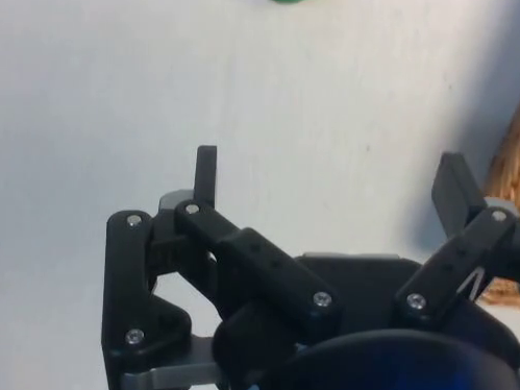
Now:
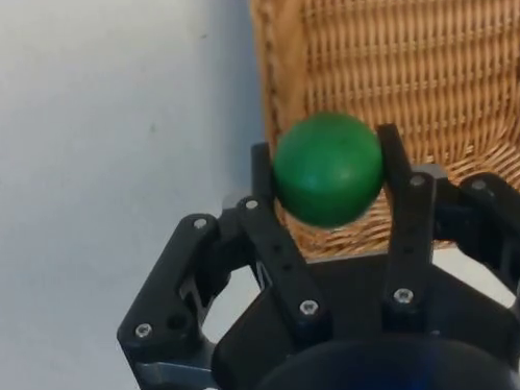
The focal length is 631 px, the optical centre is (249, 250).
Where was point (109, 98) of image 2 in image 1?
[351, 114]
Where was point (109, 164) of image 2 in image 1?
[317, 168]
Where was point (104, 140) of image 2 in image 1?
[326, 147]
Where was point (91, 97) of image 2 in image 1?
[337, 109]
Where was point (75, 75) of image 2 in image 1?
[336, 87]
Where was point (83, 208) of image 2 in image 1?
[272, 199]
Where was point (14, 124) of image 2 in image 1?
[260, 111]
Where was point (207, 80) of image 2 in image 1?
[437, 124]
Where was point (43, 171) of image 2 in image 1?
[258, 158]
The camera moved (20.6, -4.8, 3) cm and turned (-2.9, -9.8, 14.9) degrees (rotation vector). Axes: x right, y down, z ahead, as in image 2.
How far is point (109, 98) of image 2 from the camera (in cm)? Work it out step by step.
Same point in image 1: (351, 114)
Lens distortion: small
Corrected for the turn = (351, 114) rotated by (2.9, 9.8, -14.9) degrees = (421, 37)
Shift in x = 421 − 109 = 312 px
Pixels from centre = 421 − 249 = 172 px
Depth = (focal length × move right − pixels from centre × move ahead) ÷ shift = (631 × 20.6 − 172 × 3) ÷ 312 = (12998.6 − 516) ÷ 312 = 12482.6 ÷ 312 = 40.0 cm
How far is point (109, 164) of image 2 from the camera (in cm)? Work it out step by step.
Same point in image 1: (317, 168)
Lens distortion: small
Corrected for the turn = (317, 168) rotated by (2.9, 9.8, -14.9) degrees = (400, 103)
Shift in x = 400 − 109 = 291 px
Pixels from centre = 400 − 249 = 151 px
Depth = (focal length × move right − pixels from centre × move ahead) ÷ shift = (631 × 20.6 − 151 × 3) ÷ 291 = (12998.6 − 453) ÷ 291 = 12545.6 ÷ 291 = 43.1 cm
